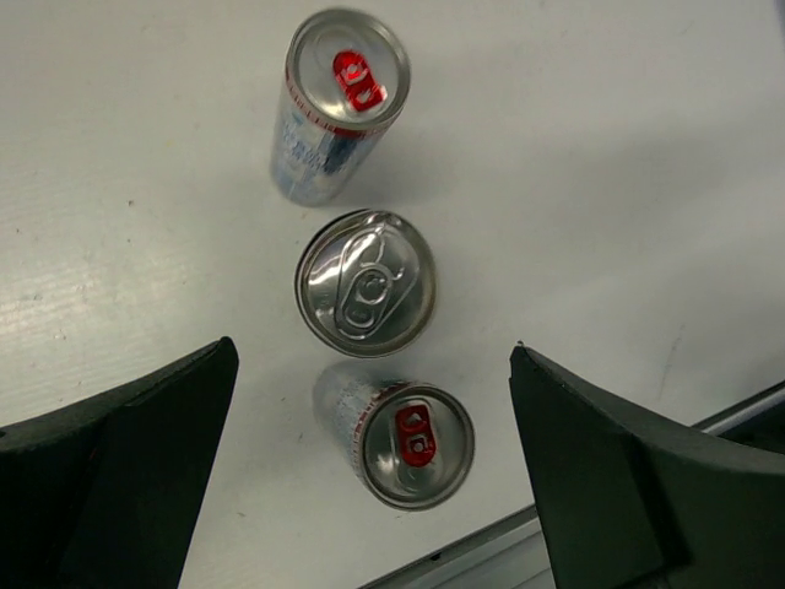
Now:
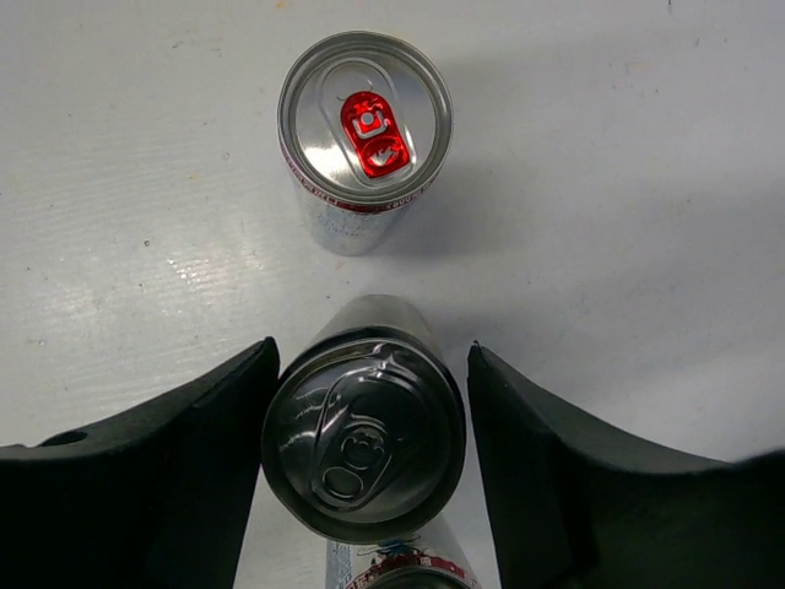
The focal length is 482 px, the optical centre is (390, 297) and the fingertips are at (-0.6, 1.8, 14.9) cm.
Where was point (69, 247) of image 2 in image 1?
[56, 209]
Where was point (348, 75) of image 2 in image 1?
[335, 40]
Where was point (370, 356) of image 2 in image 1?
[367, 225]
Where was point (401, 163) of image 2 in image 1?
[377, 101]
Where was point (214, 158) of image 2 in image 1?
[186, 128]
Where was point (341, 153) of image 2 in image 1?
[334, 94]
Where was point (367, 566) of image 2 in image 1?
[371, 398]
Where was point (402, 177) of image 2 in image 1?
[378, 111]
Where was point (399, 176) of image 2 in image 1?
[375, 111]
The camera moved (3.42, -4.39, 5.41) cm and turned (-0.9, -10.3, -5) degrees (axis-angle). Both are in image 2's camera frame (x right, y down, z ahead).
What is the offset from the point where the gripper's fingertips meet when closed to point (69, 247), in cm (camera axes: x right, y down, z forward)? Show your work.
In image 1: (56, 209)
Lens distortion: small
Without the rotation = (56, 209) rotated by (0.9, 10.3, 5) degrees = (178, 187)
Disparity in x = 178 - 69 = 109 px
Pixels from centre = 178 - 390 = -212 px
Depth = (focal length · move right - pixels from centre · move ahead) / disparity = (482 · 3.42 - (-212) · 5.41) / 109 = (1648.44 - (-1146.92)) / 109 = 2795.36 / 109 = 25.6 cm
Right of the camera ≈ -17.3 cm
Down from the camera ≈ -2.7 cm
Offset = (right, down, depth) - fingertips = (-17.3, -2.7, 25.6) - (-0.6, 1.8, 14.9) = (-16.7, -4.5, 10.7) cm
Would closing now pinch that exact spot? no
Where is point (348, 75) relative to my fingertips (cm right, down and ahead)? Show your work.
In image 1: (335, 40)
Lens distortion: small
Without the rotation = (335, 40) rotated by (0.9, 10.3, 5) degrees = (445, 30)
Disparity in x = 445 - 348 = 97 px
Pixels from centre = 445 - 390 = 55 px
Depth = (focal length · move right - pixels from centre · move ahead) / disparity = (482 · 3.42 - 55 · 5.41) / 97 = (1648.44 - 297.55) / 97 = 1350.89 / 97 = 13.9 cm
Right of the camera = (x - centre x) · depth / focal length = (348 - 390) · 13.9 / 482 = -1.2 cm
Down from the camera = (y - centre y) · depth / focal length = (75 - 297) · 13.9 / 482 = -6.4 cm
Offset = (right, down, depth) - fingertips = (-1.2, -6.4, 13.9) - (-0.6, 1.8, 14.9) = (-0.6, -8.2, -1.0) cm
Would closing now pinch that exact spot? no
